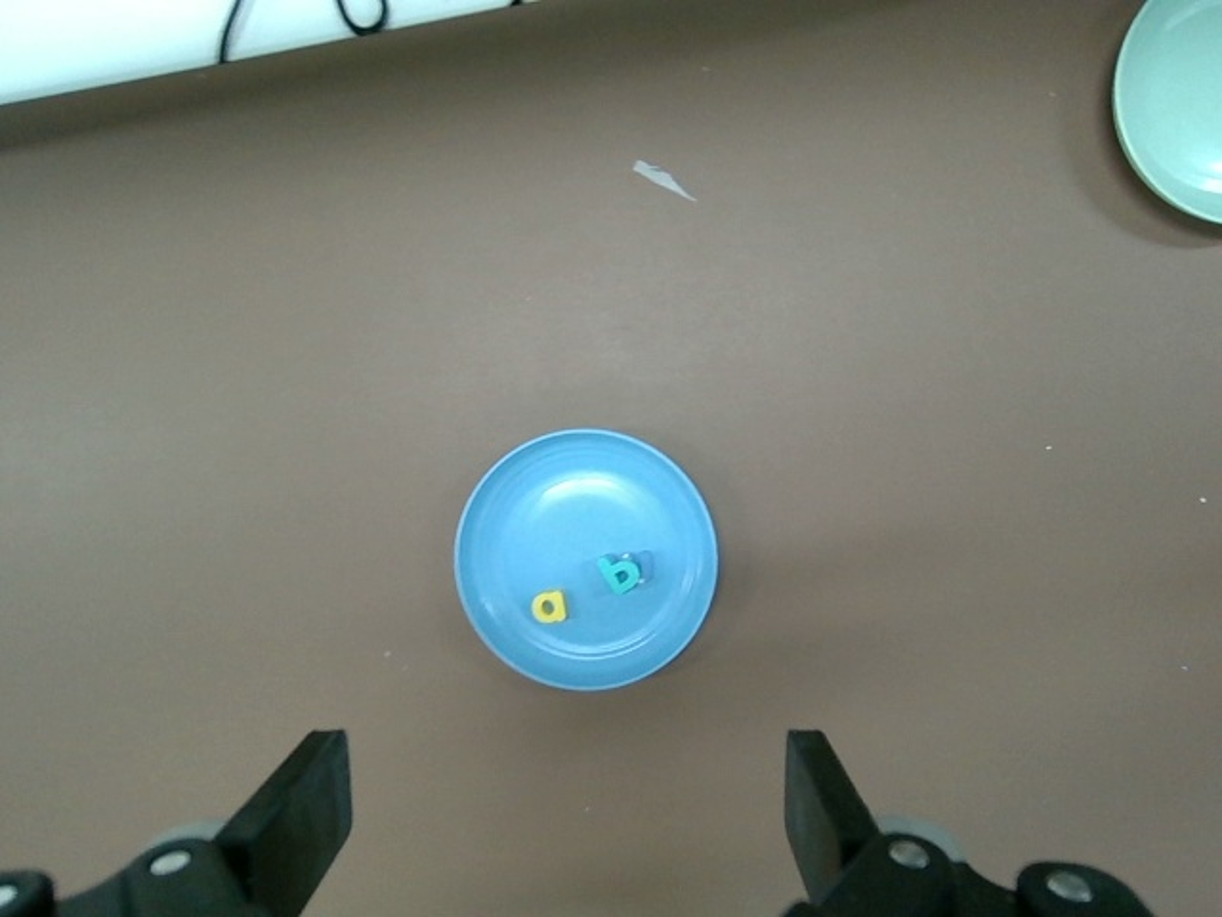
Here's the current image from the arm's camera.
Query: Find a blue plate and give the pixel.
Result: column 575, row 497
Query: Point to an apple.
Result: I don't see any apple in this image.
